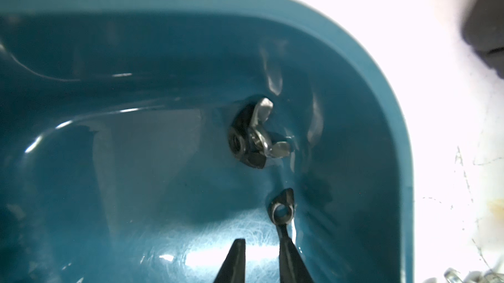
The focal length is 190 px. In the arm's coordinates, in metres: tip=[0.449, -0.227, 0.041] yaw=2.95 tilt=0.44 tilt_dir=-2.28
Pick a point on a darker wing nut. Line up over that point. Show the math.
Darker wing nut: at (281, 211)
Going straight down, the gripper lands at: (254, 226)
Error right in the picture ≈ 0.017 m
Error up in the picture ≈ 0.008 m
Picture right, in the arm's axes = (cos(yaw), sin(yaw)) = (cos(2.95), sin(2.95)) = (-0.982, 0.190)
Picture up, in the arm's axes = (-sin(yaw), cos(yaw)) = (-0.190, -0.982)
Move = error right × picture right + error up × picture up = 0.017 × (-0.982, 0.190) + 0.008 × (-0.190, -0.982) = (-0.018, -0.005) m
New position = tip + move = (0.449, -0.227) + (-0.018, -0.005) = (0.431, -0.232) m
Length of the move = √((-0.018)² + (-0.005)²) = 0.019 m
Lined up to begin with (within 0.02 m)? 0.019 < 0.02, so yes
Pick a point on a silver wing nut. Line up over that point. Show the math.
Silver wing nut: at (267, 144)
Going straight down, the gripper lands at: (254, 226)
Error right in the picture ≈ 0.005 m
Error up in the picture ≈ 0.050 m
Picture right, in the arm's axes = (cos(yaw), sin(yaw)) = (cos(2.95), sin(2.95)) = (-0.982, 0.190)
Picture up, in the arm's axes = (-sin(yaw), cos(yaw)) = (-0.190, -0.982)
Move = error right × picture right + error up × picture up = 0.005 × (-0.982, 0.190) + 0.050 × (-0.190, -0.982) = (-0.014, -0.048) m
New position = tip + move = (0.449, -0.227) + (-0.014, -0.048) = (0.435, -0.275) m
Length of the move = √((-0.014)² + (-0.048)²) = 0.050 m
Lined up to begin with (within 0.02 m)? 0.050 ≥ 0.02, so no
